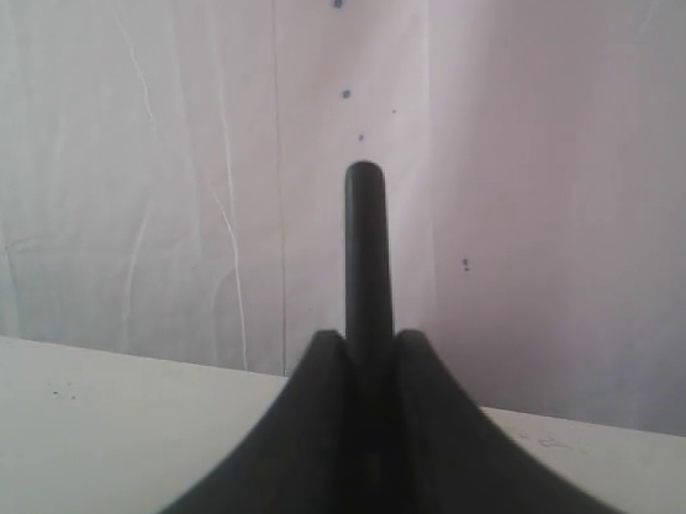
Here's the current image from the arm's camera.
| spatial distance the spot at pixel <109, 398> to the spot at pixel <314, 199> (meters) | 0.26 |
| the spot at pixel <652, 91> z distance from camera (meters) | 0.47 |
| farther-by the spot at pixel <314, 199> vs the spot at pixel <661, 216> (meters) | 0.12 |
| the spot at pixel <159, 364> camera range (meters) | 0.59 |
